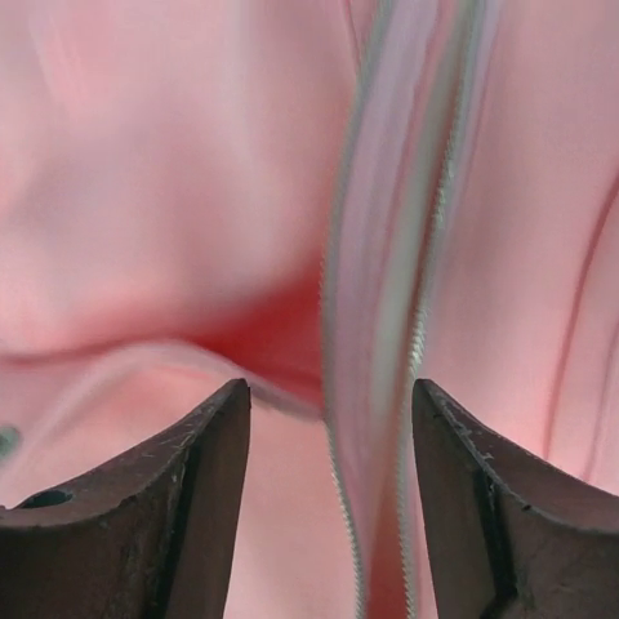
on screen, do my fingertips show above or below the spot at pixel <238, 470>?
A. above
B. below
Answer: A.
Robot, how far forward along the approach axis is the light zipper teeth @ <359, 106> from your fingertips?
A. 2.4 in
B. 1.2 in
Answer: A.
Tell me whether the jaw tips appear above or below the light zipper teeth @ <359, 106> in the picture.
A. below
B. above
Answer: A.
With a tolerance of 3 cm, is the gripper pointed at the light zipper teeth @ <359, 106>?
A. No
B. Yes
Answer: A.
